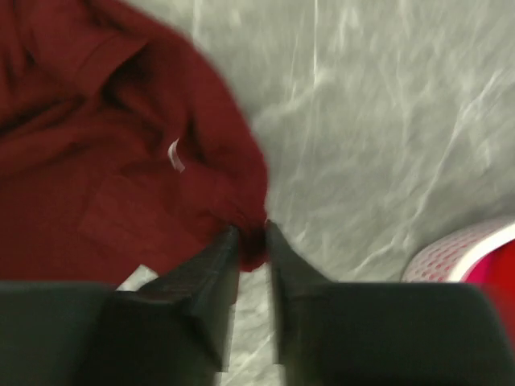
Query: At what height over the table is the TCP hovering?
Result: about 15.4 centimeters
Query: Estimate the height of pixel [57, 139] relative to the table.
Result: about 3.3 centimeters
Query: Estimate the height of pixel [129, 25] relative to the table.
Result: about 4.6 centimeters
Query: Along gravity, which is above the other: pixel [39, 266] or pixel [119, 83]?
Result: pixel [119, 83]
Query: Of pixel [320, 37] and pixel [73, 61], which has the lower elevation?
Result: pixel [320, 37]
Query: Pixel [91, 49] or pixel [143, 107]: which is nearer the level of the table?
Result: pixel [143, 107]
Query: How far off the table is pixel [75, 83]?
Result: about 3.8 centimeters
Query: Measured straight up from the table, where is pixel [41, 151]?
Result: about 3.0 centimeters
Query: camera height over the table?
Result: about 30.0 centimeters
